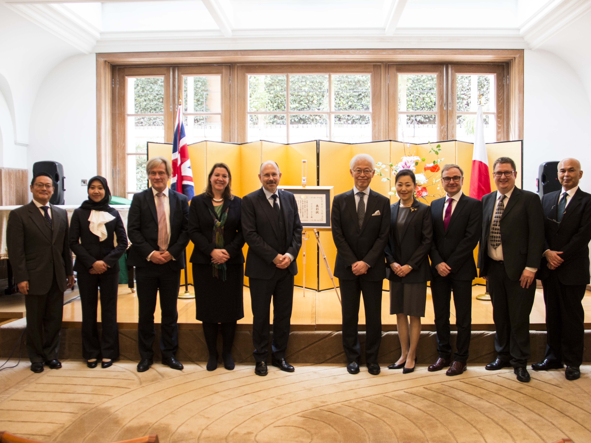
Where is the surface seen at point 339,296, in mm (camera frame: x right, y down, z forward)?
(503, 865, 4632)

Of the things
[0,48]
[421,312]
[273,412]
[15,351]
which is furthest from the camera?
[0,48]

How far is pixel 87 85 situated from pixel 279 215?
491 cm

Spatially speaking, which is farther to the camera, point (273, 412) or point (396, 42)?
point (396, 42)

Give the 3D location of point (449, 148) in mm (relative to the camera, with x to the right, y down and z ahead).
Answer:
(2052, -970, 5332)

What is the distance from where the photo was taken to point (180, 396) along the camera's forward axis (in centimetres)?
286

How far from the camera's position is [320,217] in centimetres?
439

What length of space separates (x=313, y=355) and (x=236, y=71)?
15.7 ft

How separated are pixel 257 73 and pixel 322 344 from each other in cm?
465

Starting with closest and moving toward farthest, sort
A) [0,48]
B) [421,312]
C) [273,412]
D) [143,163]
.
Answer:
1. [273,412]
2. [421,312]
3. [0,48]
4. [143,163]

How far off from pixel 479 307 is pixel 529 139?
10.5 ft

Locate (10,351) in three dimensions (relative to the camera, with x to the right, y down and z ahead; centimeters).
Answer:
(-256, 117, 367)

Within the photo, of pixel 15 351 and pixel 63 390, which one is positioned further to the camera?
pixel 15 351

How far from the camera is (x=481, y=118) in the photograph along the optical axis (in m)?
5.06

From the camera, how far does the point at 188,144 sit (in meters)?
5.95

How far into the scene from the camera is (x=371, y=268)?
3134mm

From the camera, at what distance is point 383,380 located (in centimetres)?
308

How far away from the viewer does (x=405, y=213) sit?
3.20 meters

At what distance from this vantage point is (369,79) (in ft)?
21.1

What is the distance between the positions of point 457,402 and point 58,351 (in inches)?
131

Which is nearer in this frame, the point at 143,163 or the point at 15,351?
the point at 15,351

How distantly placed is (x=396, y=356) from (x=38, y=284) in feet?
9.81

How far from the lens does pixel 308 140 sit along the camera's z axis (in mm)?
6548
